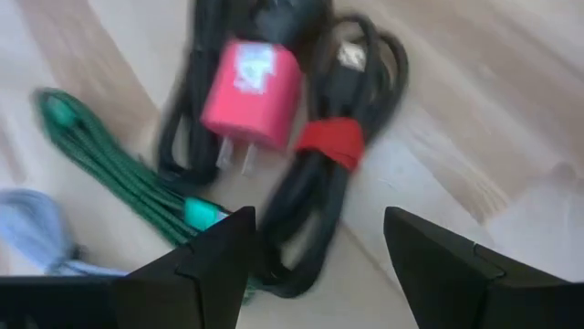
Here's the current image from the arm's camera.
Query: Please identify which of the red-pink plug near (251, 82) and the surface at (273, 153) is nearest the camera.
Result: The red-pink plug near (251, 82).
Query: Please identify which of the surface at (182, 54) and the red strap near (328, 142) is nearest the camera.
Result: The red strap near (328, 142).
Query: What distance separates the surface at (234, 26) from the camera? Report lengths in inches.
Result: 5.4 inches.
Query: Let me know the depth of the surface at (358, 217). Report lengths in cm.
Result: 13.5 centimeters.
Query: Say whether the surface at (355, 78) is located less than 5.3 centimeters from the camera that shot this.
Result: Nope.
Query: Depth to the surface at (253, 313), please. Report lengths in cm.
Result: 13.5 centimeters.
